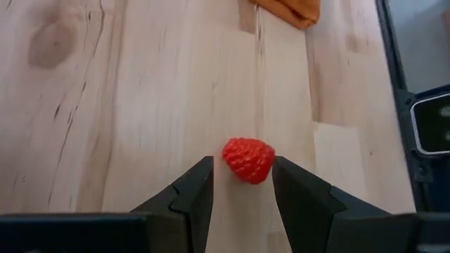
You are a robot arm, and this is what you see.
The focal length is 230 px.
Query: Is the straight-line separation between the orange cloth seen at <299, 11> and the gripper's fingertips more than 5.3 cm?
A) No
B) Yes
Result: B) Yes
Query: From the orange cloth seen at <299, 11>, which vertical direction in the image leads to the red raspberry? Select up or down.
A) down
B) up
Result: A) down
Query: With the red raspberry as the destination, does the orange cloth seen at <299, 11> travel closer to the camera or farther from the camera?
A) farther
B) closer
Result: B) closer
